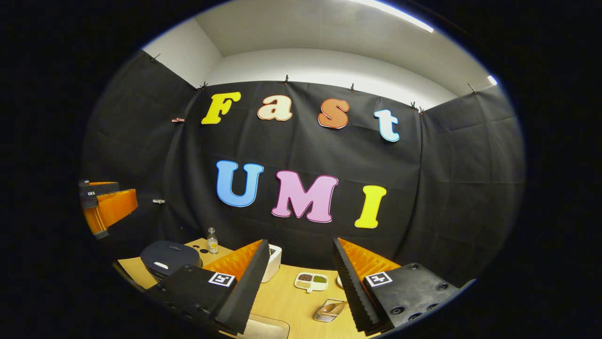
Q1. Work out how far the white divided dish at (311, 281) is from the camera's viewpoint.
A1. 55.5 centimeters

Q2. Work out how far the spot at pixel (257, 87) is from the camera's viewpoint.
A2. 96.1 centimeters

Q3. Work out how far the spot at pixel (209, 149) is from the camera's viewpoint.
A3. 88.6 centimeters

Q4. Work out how far the spot at pixel (270, 238) is from the camera's viewpoint.
A4. 84.3 centimeters

Q5. Work out how far the spot at pixel (419, 234) is from the camera's viewpoint.
A5. 70.8 centimeters

Q6. Work out how far the spot at pixel (388, 203) is from the camera's viewpoint.
A6. 86.4 centimeters

